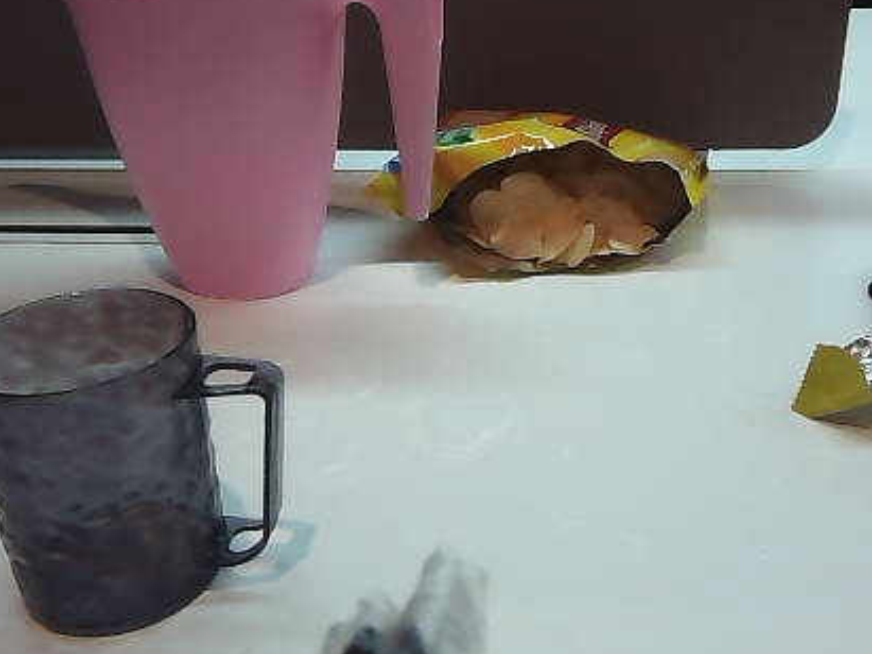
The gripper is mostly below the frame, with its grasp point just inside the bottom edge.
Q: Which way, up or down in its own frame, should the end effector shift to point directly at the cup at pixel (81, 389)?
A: down
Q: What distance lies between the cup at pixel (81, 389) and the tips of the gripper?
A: 0.228 metres
